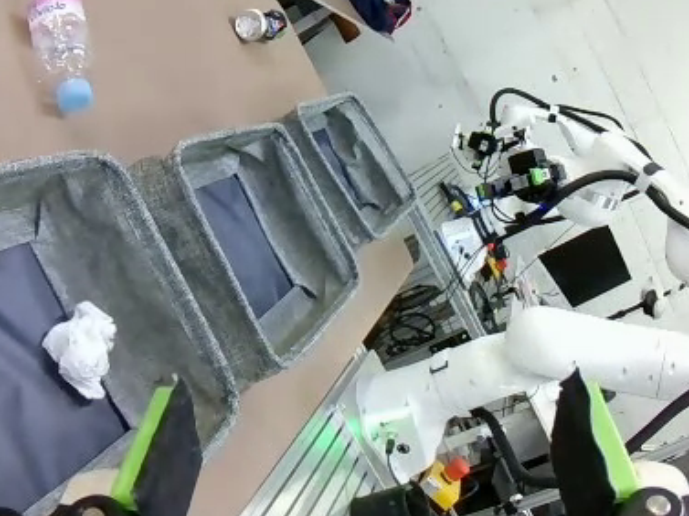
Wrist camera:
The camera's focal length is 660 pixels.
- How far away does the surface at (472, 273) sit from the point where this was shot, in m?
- 2.238 metres
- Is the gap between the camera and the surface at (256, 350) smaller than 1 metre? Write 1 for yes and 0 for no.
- 1
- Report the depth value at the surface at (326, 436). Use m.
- 0.997 metres
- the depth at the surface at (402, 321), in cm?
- 246.7 centimetres
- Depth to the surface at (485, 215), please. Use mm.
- 2314 millimetres
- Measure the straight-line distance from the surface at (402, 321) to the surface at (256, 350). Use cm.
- 194.2 centimetres
